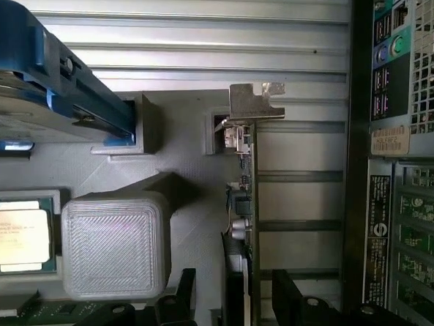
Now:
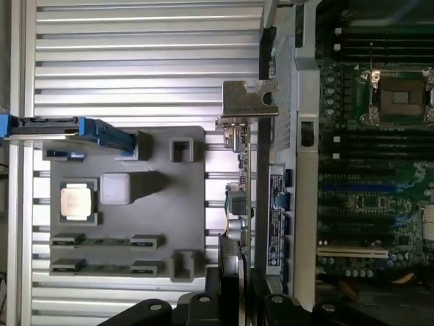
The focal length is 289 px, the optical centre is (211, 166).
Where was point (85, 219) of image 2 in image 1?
[38, 268]
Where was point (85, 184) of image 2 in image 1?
[35, 203]
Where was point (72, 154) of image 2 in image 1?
[6, 146]
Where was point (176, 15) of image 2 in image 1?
out of view
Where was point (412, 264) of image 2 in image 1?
out of view
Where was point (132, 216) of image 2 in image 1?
hidden
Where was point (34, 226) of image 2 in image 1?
out of view
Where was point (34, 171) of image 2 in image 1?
out of view
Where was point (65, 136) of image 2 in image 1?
out of view
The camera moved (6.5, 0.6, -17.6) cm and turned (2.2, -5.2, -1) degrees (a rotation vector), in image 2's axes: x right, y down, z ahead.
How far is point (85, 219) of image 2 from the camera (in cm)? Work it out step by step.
Same point in image 1: (38, 268)
Lens distortion: small
Corrected for the turn = (38, 268) rotated by (-2.2, 5.2, 1) degrees = (68, 273)
Disparity in y = 273 - 219 = 54 px
Pixels from centre = 273 - 166 = 107 px
Depth = (focal length * move down - pixels from centre * move ahead) / disparity = (289 * 0.6 - 107 * (-17.6)) / 54 = (173.4 - (-1883.2)) / 54 = 2056.6 / 54 = 38.1 cm
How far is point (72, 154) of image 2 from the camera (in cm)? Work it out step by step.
Same point in image 1: (6, 146)
Lens distortion: small
Corrected for the turn = (6, 146) rotated by (-2.2, 5.2, 1) degrees = (44, 155)
Disparity in x = 44 - 72 = -28 px
Pixels from centre = 44 - 211 = -167 px
Depth = (focal length * move right - pixels from centre * move ahead) / disparity = (289 * 6.5 - (-167) * (-17.6)) / (-28) = (1878.5 - 2939.2) / (-28) = -1060.7 / (-28) = 37.9 cm
